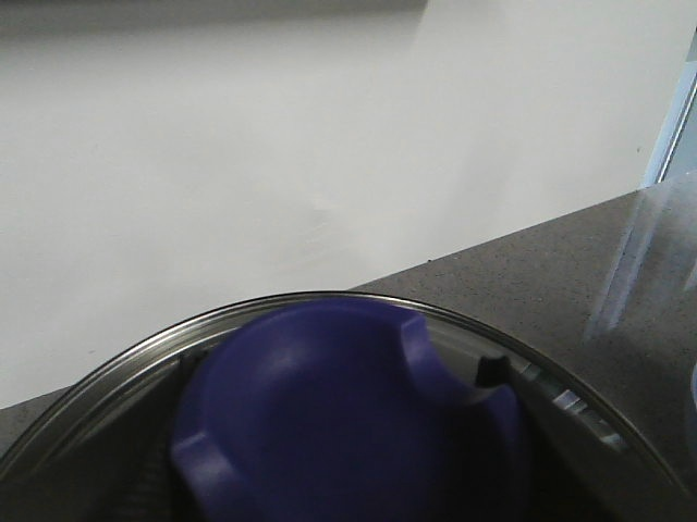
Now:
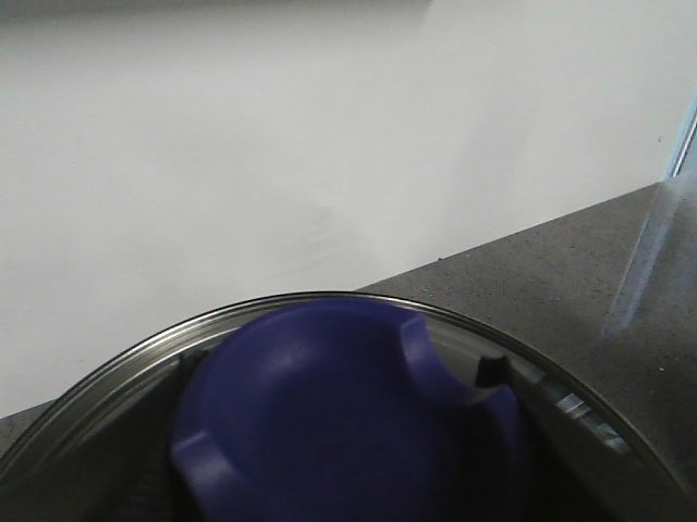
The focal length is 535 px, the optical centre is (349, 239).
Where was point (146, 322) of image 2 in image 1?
[150, 317]
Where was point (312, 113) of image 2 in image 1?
[309, 122]
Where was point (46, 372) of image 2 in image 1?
[54, 363]
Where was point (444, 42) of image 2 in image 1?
[434, 57]
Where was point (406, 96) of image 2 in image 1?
[398, 106]
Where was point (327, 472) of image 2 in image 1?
moved
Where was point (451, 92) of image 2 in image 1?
[440, 103]
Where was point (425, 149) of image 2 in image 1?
[415, 156]
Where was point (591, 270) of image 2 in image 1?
[572, 272]
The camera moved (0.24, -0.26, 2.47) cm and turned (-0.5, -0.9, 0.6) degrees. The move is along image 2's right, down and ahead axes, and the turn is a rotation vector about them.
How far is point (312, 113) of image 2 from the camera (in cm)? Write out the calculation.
Match in image 1: (309, 122)
Lens distortion: small
With the camera's turn undone = (309, 122) rotated by (0.5, 0.9, -0.6) degrees = (316, 118)
Disparity in y = 118 - 113 = 5 px, too small to triangulate
Depth ≈ 38.5 cm
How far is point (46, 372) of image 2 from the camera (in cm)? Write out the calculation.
Match in image 1: (54, 363)
Lens distortion: small
With the camera's turn undone = (54, 363) rotated by (0.5, 0.9, -0.6) degrees = (67, 360)
Disparity in x = 67 - 46 = 21 px
Pixels from centre = 67 - 349 = -282 px
Depth = (focal length * move right - pixels from centre * move ahead) / disparity = (535 * 0.24 - (-282) * 2.47) / 21 = (128.4 - (-696.54)) / 21 = 824.94 / 21 = 39.3 cm
